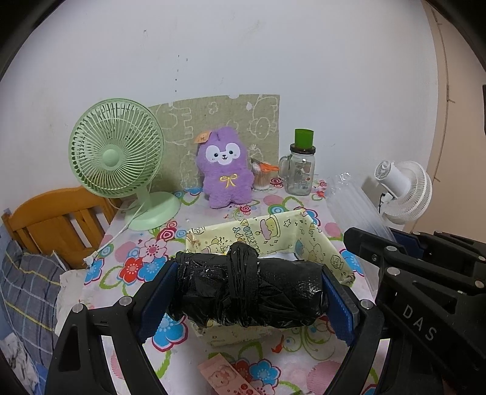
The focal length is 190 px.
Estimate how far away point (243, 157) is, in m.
0.485
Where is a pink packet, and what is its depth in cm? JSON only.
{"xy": [216, 369], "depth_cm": 17.5}
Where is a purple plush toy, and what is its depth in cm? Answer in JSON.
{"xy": [221, 156], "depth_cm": 46.3}
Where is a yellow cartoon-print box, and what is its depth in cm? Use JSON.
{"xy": [289, 231], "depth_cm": 31.5}
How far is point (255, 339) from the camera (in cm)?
21.9
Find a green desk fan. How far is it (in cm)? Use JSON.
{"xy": [117, 139], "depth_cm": 26.5}
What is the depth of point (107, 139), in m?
0.256
